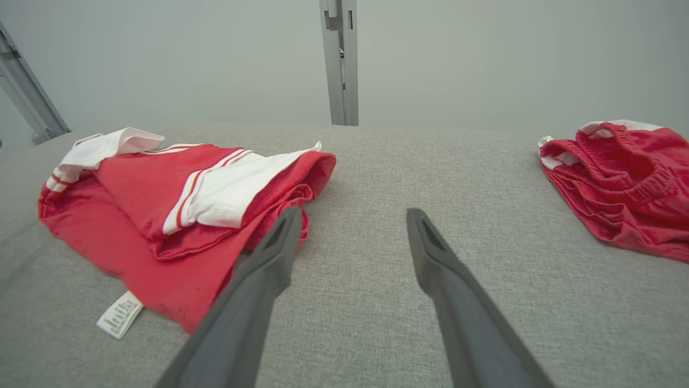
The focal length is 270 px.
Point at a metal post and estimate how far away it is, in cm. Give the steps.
Pixel: (339, 60)
Edge pixels: (325, 63), (357, 62)
Apparent size = √((357 − 325)² + (63 − 62)²) = 32 px
Actual size ≈ 7.8 cm
Depth = focal length × actual size / apparent size = 270 × 7.8 / 32 = 65.8 cm
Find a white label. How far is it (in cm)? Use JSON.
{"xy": [119, 314], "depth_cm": 17.5}
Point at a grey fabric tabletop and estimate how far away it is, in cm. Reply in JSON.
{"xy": [377, 177], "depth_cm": 28.0}
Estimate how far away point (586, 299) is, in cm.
16.7
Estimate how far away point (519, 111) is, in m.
0.623
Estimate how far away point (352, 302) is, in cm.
17.5
